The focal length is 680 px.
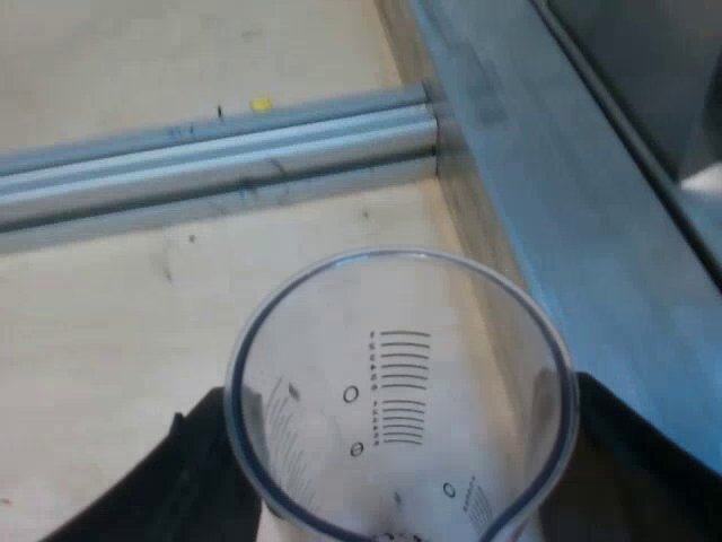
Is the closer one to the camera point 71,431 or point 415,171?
point 71,431

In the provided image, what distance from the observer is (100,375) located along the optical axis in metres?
0.246

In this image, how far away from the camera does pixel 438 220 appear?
0.936 feet

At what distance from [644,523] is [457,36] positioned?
241 millimetres

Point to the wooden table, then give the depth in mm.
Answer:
[102, 339], 257 mm

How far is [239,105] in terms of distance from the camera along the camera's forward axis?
0.344m

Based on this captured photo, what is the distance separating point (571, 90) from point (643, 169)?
0.144ft

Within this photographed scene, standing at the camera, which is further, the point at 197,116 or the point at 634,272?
the point at 197,116

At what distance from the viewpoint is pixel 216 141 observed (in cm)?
28.0

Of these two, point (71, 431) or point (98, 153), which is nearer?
point (71, 431)

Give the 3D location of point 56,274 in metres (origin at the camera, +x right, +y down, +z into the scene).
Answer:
(-0.127, -0.005, 0.279)

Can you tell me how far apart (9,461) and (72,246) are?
3.80 inches

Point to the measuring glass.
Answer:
(395, 384)

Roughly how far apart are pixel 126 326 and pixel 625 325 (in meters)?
0.177

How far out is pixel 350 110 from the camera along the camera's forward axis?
0.937 feet

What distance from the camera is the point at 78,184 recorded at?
26.8 centimetres

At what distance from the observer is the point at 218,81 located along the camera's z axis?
35.7 cm

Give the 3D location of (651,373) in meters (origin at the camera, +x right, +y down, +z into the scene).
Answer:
(0.072, 0.022, 0.176)

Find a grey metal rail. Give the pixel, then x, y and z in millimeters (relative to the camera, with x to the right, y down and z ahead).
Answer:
[227, 158], at (-57, -52, 274)

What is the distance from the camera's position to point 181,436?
0.098 m
